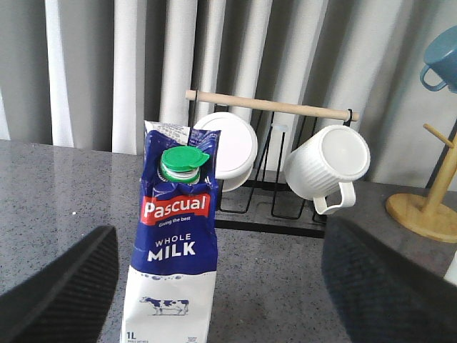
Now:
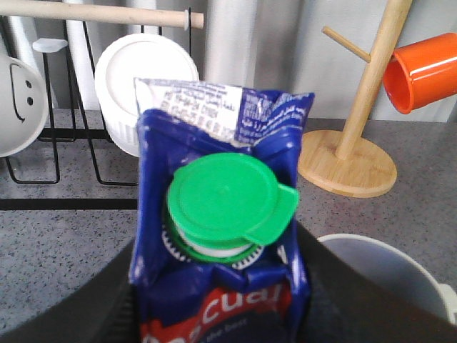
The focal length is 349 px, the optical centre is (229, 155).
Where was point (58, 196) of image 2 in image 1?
[247, 222]
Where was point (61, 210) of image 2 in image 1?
[250, 231]
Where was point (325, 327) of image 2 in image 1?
on the gripper
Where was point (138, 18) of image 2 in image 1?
[320, 113]
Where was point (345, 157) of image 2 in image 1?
[430, 214]
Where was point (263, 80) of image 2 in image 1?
hidden
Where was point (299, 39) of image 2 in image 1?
[386, 127]
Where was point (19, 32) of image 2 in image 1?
[206, 110]
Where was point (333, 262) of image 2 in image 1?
on the gripper
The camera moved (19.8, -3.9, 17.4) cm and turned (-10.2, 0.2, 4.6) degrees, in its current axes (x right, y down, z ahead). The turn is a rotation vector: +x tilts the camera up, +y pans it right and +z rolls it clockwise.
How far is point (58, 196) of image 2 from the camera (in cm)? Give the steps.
Same point in image 1: (247, 222)
Lens distortion: small
With the camera's turn undone = (247, 222) rotated by (10.2, -0.2, -4.6) degrees = (248, 158)
Shift in x = 248 − 58 = 190 px
Pixels from centre = 248 − 229 = 19 px
Depth = (focal length × move right − pixels from centre × move ahead) ÷ shift = (349 × 19.8 − 19 × 17.4) ÷ 190 = (6910.2 − 330.6) ÷ 190 = 6579.6 ÷ 190 = 34.6 cm
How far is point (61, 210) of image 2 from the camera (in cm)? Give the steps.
Same point in image 1: (250, 231)
Lens distortion: small
With the camera's turn undone = (250, 231) rotated by (10.2, -0.2, -4.6) degrees = (252, 166)
Shift in x = 252 − 61 = 191 px
Pixels from centre = 252 − 229 = 23 px
Depth = (focal length × move right − pixels from centre × move ahead) ÷ shift = (349 × 19.8 − 23 × 17.4) ÷ 191 = (6910.2 − 400.2) ÷ 191 = 6510 ÷ 191 = 34.1 cm
